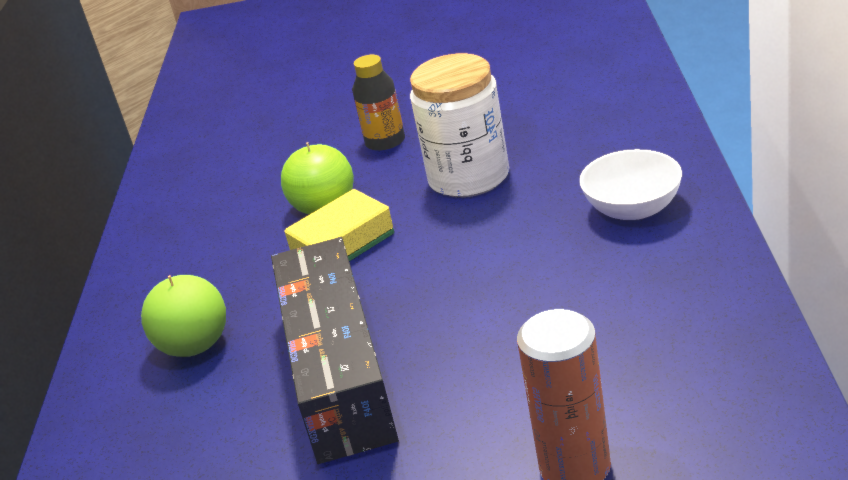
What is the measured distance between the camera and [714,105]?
10.228 feet

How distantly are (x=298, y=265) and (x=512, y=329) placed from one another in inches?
7.76

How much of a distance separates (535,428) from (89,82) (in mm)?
1163

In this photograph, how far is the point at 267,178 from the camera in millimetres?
1291

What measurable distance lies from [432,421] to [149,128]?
0.696 m

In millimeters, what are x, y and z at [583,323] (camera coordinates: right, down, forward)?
(108, 57, 779)

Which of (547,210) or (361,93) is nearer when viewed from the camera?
(547,210)

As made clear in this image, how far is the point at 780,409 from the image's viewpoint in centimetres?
86.6

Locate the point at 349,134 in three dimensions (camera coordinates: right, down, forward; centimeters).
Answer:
(-8.7, -12.3, 134.2)

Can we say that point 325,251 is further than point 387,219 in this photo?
No

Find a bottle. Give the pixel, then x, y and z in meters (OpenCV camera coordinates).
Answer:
(377,104), at (-0.051, -0.149, 1.265)

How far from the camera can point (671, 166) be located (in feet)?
3.639

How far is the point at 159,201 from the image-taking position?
1.292m

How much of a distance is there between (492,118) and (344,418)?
391 millimetres

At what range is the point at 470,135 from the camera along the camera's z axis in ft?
3.738

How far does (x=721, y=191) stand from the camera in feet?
3.652

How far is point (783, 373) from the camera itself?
896mm

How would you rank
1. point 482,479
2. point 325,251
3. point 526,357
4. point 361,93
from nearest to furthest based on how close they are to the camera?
point 526,357, point 482,479, point 325,251, point 361,93

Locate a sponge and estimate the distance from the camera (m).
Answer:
(346, 221), 1.127 m
